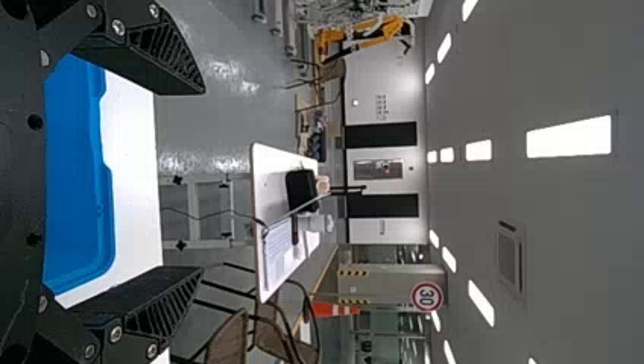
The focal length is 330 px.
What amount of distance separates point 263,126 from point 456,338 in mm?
6207

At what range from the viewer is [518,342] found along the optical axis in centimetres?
383.9

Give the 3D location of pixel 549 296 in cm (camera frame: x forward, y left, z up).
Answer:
(313.8, -218.5, -112.0)

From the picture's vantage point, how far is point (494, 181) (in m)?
4.538

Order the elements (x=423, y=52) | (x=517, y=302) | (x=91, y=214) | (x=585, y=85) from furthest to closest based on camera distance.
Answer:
(x=423, y=52), (x=517, y=302), (x=585, y=85), (x=91, y=214)

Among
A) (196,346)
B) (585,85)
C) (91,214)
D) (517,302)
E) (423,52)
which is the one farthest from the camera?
(423,52)

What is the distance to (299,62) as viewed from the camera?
464.6cm

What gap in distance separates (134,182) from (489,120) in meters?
5.005

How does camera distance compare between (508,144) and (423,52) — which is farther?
(423,52)

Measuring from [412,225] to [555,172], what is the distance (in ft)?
19.906

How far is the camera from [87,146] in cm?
35.6

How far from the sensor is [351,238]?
9185mm

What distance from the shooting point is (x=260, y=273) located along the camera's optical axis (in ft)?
3.921

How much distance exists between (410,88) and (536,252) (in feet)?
21.114

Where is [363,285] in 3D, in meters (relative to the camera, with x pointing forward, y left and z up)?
(8.025, -1.009, -2.576)

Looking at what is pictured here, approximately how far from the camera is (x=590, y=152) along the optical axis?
7.970ft

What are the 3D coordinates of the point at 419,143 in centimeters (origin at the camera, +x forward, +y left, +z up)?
(886.6, -262.9, 101.4)

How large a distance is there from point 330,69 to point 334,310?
3432 mm

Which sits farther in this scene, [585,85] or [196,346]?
[585,85]

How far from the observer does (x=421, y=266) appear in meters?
8.076

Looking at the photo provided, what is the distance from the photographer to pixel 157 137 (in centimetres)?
175.6

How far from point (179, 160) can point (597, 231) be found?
2967 millimetres

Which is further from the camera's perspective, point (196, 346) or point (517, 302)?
point (517, 302)
